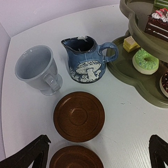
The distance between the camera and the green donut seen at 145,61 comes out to 26.2 centimetres.
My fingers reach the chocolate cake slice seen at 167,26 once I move 9.9 centimetres right, 10.1 centimetres up and 10.1 centimetres forward.
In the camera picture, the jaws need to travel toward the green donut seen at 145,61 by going up.
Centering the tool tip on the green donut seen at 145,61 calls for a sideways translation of 10.7 centimetres right.
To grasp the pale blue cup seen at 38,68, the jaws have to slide left.
